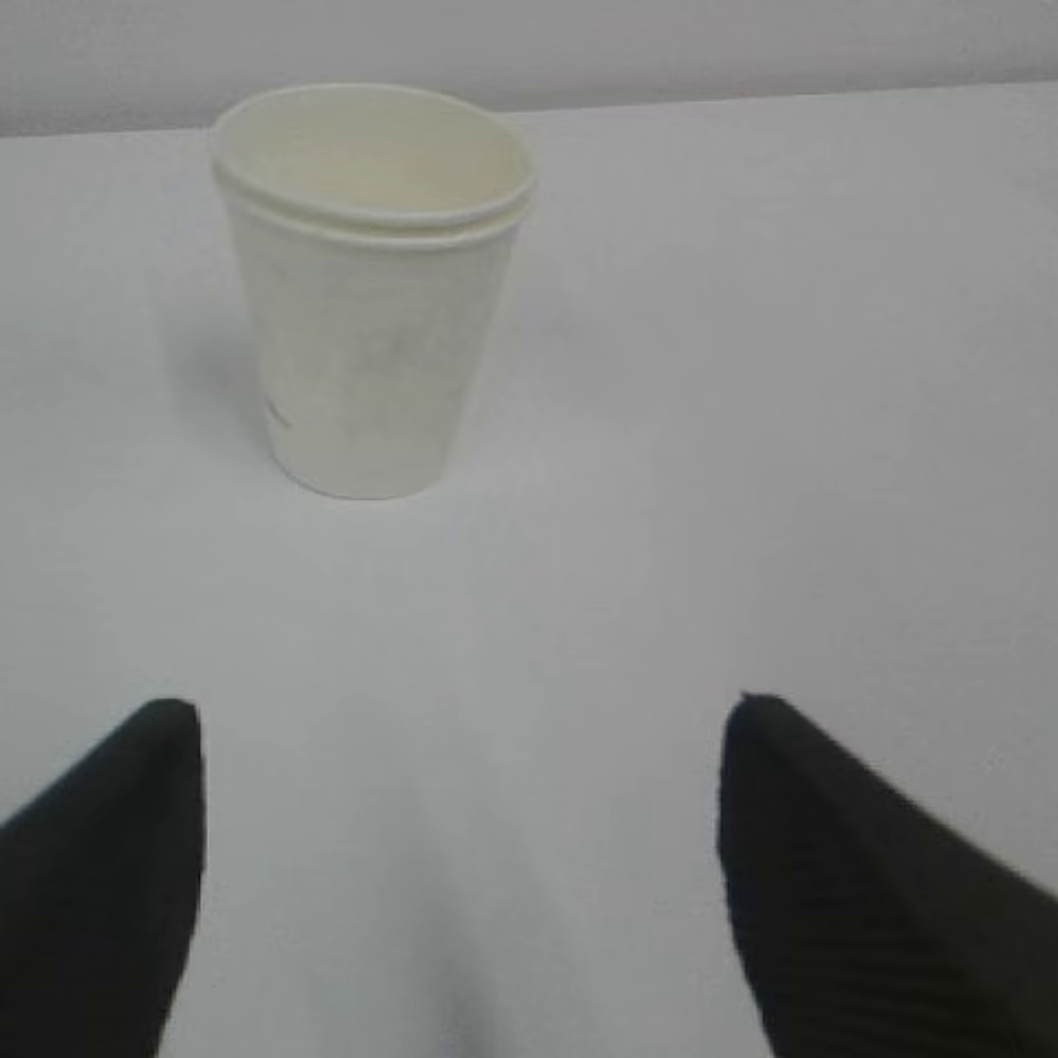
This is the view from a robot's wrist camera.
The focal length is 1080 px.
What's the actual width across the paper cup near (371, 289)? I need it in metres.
Roughly 0.062m

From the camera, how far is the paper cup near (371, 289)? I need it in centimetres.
Roughly 24.3cm

